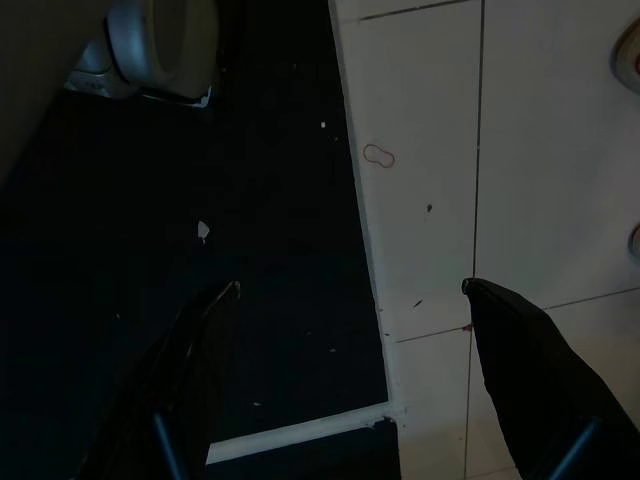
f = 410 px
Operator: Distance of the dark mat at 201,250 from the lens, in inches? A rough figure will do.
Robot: 19 inches
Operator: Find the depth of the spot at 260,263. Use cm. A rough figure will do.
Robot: 50 centimetres
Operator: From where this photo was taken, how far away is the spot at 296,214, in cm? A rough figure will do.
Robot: 49 centimetres
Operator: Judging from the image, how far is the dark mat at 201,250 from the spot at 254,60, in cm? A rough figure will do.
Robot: 22 centimetres
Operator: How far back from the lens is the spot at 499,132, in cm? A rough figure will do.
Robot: 50 centimetres
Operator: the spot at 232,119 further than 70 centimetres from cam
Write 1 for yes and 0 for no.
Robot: 0
